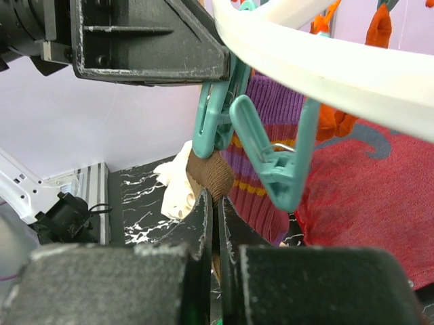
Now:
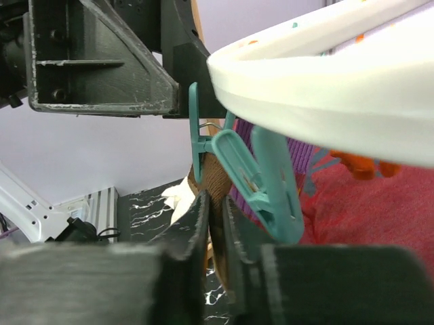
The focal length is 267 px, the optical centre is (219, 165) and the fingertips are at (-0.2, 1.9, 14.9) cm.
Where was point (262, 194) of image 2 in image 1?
[279, 167]
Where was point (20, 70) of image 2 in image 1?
[7, 29]
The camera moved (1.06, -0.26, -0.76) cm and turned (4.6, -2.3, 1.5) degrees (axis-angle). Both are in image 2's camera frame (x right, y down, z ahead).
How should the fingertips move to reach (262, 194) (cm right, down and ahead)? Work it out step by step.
Same point in image 1: (279, 167)
Lens distortion: small
With the camera's turn undone = (279, 167) rotated by (-4.6, 2.3, -1.5) degrees = (291, 187)
Parallax in x = 291 - 262 = 29 px
Pixels from centre = 291 - 219 = 72 px
Depth = (focal length × move right - pixels from centre × move ahead) / parallax = (267 × 1.06 - 72 × (-0.76)) / 29 = (283.02 - (-54.72)) / 29 = 337.74 / 29 = 11.6 cm
Right of the camera = (x - centre x) × depth / focal length = (262 - 219) × 11.6 / 267 = 1.9 cm
Down from the camera = (y - centre y) × depth / focal length = (194 - 165) × 11.6 / 267 = 1.3 cm
From the fingertips = (right, down, depth) - fingertips = (1.9, 1.3, 11.6) - (-0.2, 1.9, 14.9) = (2.1, -0.6, -3.3) cm
Between the fingers? no
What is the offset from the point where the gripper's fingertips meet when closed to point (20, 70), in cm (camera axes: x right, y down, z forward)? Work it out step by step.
Same point in image 1: (7, 29)
Lens distortion: small
With the camera's turn undone = (7, 29) rotated by (-4.6, 2.3, -1.5) degrees = (28, 64)
Parallax in x = 28 - 20 = 8 px, too small to triangulate
Depth by eye ≈ 21.6 cm
Right of the camera ≈ -16.4 cm
Down from the camera ≈ -7.8 cm
From the fingertips = (right, down, depth) - fingertips = (-16.4, -7.8, 21.6) - (-0.2, 1.9, 14.9) = (-16.2, -9.7, 6.7) cm
Between the fingers? no
